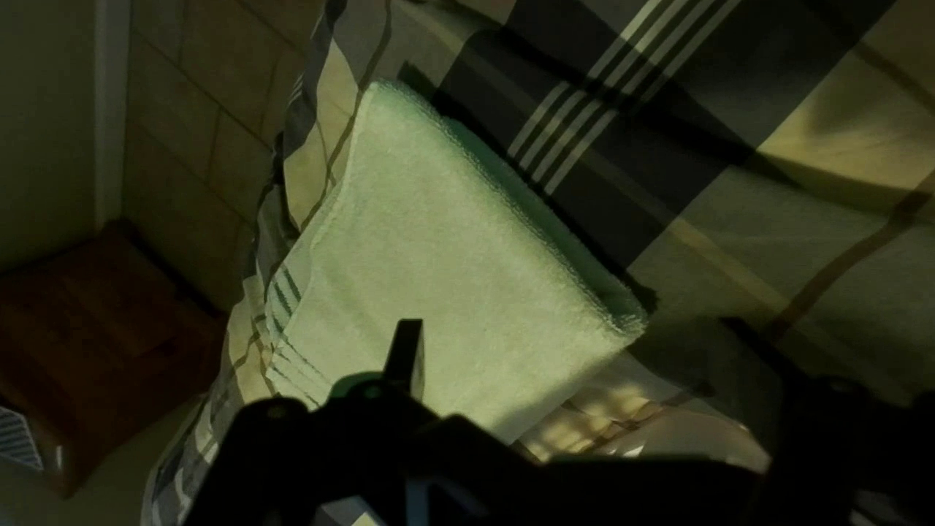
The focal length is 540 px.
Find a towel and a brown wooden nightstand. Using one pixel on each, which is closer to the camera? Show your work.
Towel: pixel (433, 243), depth ≈ 35.2 cm
Brown wooden nightstand: pixel (112, 338), depth ≈ 188.8 cm
Depths: 35.2 < 188.8
Closer to the camera: towel
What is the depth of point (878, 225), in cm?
25.4
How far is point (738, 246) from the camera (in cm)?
26.7
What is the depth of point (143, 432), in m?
2.133
